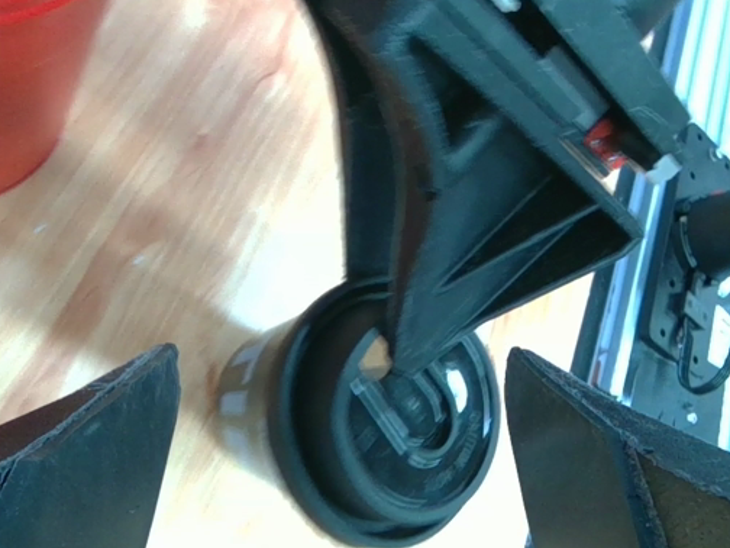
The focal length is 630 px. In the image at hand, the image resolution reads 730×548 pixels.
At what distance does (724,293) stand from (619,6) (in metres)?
0.430

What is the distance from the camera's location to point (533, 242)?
17.3 centimetres

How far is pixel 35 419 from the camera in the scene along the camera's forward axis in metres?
0.096

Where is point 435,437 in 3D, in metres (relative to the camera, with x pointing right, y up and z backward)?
(0.022, -0.051, -0.194)

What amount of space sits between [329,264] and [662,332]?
0.860 feet

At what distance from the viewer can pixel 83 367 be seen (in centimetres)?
24.4

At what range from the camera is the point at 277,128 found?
314 mm

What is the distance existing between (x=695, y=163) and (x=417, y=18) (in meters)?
0.479

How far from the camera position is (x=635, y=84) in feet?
0.438

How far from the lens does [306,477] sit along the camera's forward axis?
0.179m

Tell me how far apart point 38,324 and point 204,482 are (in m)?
0.094

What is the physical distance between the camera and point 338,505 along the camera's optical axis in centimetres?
18.2

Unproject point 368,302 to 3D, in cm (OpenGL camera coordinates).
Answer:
(0.1, -0.9, -20.6)

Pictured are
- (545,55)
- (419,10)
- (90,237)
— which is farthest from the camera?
(90,237)

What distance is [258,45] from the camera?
0.316 metres

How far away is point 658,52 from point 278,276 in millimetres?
421

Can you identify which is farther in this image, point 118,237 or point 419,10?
point 118,237

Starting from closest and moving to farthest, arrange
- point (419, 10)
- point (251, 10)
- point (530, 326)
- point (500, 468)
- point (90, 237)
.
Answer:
point (419, 10)
point (90, 237)
point (251, 10)
point (500, 468)
point (530, 326)

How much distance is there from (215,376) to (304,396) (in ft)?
0.330

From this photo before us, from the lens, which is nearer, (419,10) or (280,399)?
(419,10)

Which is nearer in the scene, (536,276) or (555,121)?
(555,121)

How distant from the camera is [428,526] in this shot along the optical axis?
19.1cm

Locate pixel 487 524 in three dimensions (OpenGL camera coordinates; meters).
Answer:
(0.066, -0.136, -0.339)
